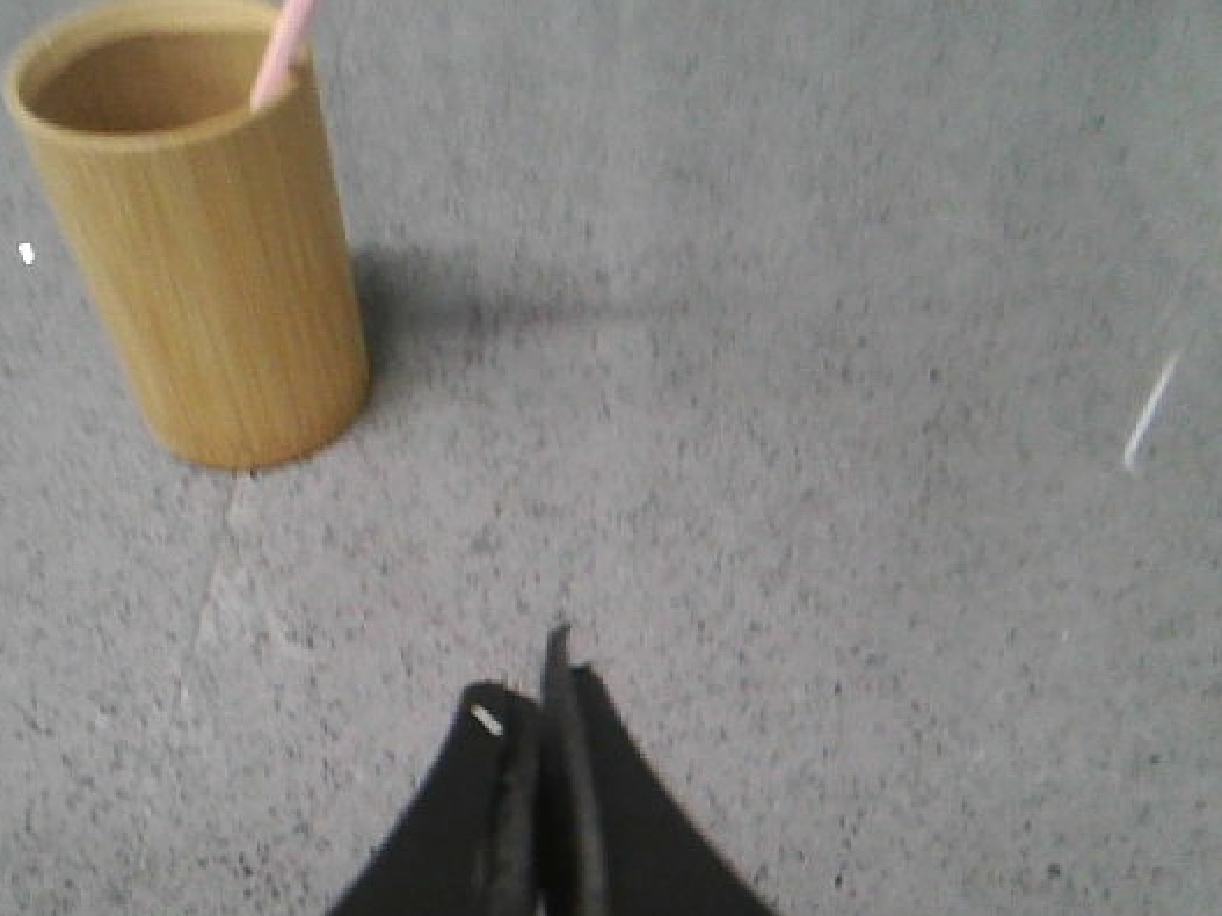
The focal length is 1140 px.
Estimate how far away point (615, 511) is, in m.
0.362
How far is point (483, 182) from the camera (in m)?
0.479
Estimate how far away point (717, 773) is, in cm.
30.5
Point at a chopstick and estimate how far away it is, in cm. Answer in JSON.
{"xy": [300, 12], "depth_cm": 28.8}
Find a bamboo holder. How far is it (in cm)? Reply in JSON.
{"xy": [202, 228], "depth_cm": 30.5}
